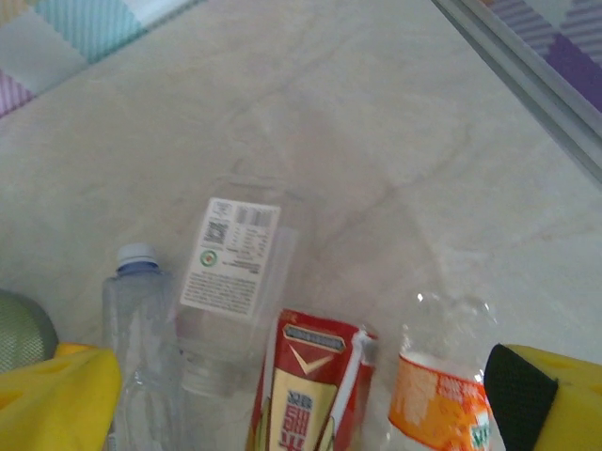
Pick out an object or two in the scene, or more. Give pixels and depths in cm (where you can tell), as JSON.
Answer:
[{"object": "pale-capped clear bottle", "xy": [141, 319]}, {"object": "orange-labelled bottle", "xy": [437, 398], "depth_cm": 20.6}, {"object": "white-labelled clear bottle", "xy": [230, 258]}]

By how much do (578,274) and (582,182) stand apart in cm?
7.1

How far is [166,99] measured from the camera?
1.372ft

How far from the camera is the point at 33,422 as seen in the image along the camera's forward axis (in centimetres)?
6.4

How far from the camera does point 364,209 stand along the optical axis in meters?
0.312

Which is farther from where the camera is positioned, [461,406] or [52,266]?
[52,266]

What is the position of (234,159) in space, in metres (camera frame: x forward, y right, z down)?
(0.364, -0.061, -0.067)

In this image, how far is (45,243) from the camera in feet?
1.291

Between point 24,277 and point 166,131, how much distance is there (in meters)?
0.215

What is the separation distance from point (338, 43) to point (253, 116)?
116 mm

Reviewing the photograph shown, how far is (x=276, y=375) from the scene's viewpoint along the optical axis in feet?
0.727

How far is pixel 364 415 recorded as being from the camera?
260mm

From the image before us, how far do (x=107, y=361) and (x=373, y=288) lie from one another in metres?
0.227

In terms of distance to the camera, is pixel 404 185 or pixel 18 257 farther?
pixel 18 257

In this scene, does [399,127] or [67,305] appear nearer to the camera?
[399,127]

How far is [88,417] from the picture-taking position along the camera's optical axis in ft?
0.264

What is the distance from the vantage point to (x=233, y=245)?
0.275 metres

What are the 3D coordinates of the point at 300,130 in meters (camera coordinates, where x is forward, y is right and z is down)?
(0.355, 0.004, -0.093)
